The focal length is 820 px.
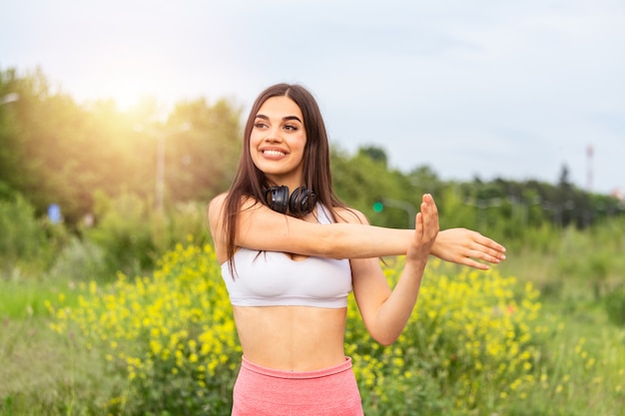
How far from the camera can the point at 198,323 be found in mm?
6023

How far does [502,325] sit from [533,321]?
10.5 feet

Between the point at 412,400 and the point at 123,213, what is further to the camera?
the point at 123,213

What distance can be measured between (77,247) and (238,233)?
12.6 m

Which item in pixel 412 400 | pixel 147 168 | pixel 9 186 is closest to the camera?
pixel 412 400

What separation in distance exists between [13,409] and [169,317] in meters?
1.28

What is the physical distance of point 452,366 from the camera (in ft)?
21.2

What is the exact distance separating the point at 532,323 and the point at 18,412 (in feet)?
19.8

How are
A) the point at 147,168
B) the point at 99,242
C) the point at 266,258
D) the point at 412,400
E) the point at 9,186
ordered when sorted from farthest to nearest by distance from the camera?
1. the point at 147,168
2. the point at 9,186
3. the point at 99,242
4. the point at 412,400
5. the point at 266,258

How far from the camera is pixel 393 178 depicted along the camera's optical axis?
71500 millimetres

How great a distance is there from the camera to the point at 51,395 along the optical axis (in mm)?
5578

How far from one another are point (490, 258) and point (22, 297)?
803 centimetres

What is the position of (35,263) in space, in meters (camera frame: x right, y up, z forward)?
(-5.06, -1.02, 14.98)

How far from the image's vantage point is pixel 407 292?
2.44 meters

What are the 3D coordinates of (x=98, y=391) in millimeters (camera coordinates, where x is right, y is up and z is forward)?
(-1462, -1254, 5605)

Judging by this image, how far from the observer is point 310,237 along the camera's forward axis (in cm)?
243

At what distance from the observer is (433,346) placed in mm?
6457

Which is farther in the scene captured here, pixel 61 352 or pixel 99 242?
pixel 99 242

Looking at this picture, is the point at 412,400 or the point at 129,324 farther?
the point at 129,324

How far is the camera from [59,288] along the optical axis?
10.6 m

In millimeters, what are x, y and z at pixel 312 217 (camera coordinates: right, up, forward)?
(2, -32, 2648)

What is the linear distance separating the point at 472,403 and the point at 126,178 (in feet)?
128

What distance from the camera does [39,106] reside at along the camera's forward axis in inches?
1528
